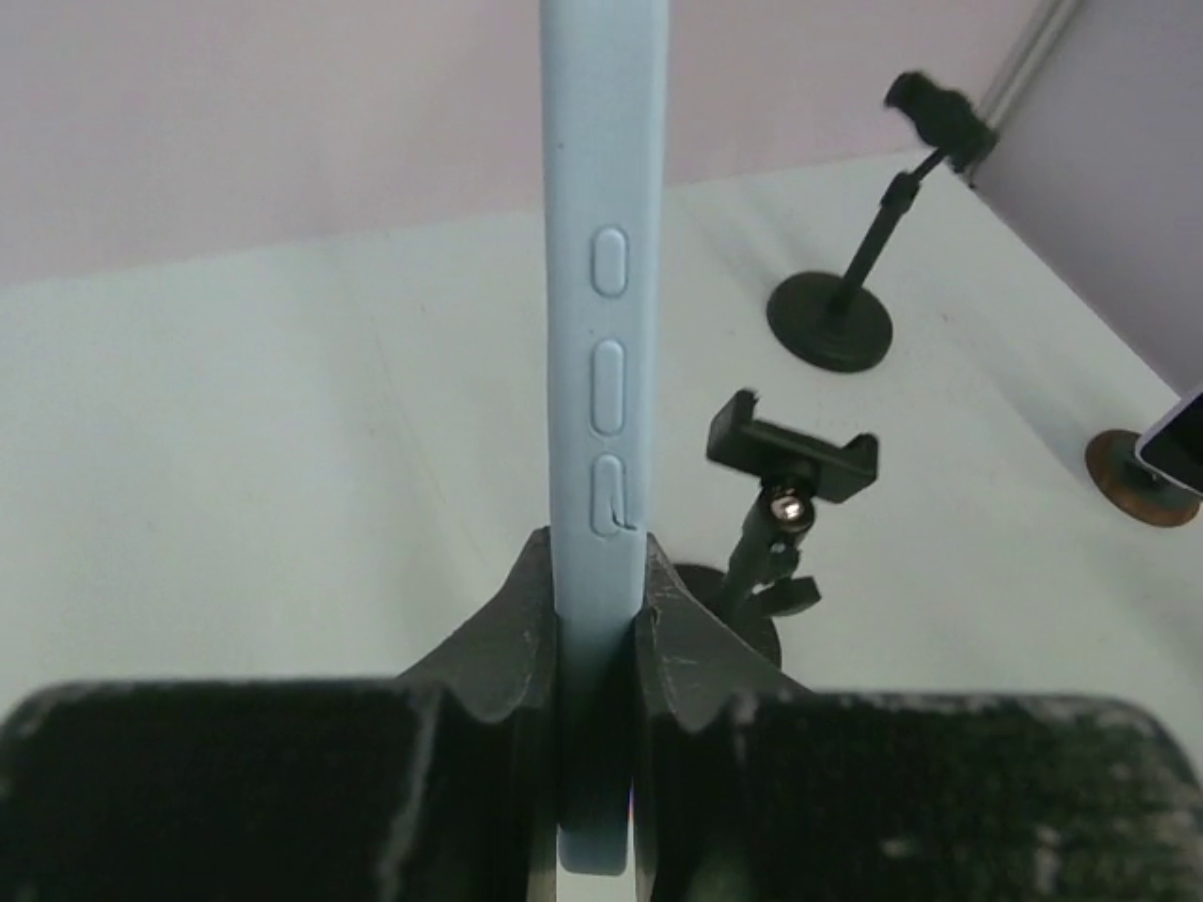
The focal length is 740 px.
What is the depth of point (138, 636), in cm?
42.9
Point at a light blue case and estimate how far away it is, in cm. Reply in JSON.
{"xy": [604, 46], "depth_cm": 7.8}
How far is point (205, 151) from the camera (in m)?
0.521
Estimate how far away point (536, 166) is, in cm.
64.7
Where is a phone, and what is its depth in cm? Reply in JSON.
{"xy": [1171, 446], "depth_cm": 54.3}
